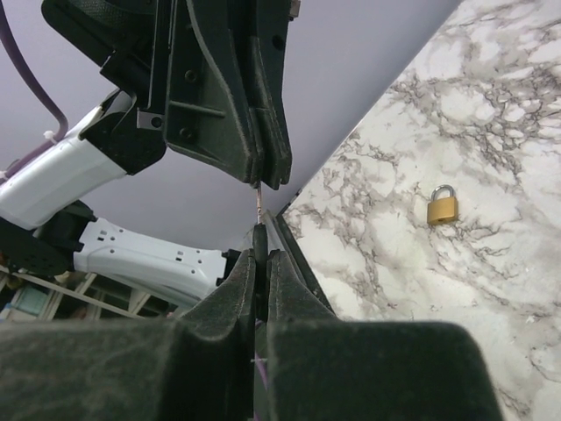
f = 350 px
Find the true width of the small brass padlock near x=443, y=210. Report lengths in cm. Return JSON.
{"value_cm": 3.6}

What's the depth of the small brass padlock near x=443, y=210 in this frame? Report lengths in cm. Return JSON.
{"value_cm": 43.5}

